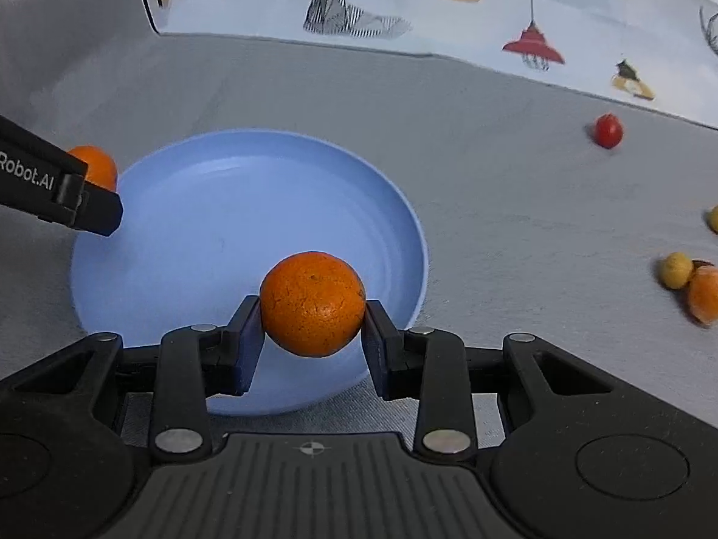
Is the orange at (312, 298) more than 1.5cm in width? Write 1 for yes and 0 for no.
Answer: 1
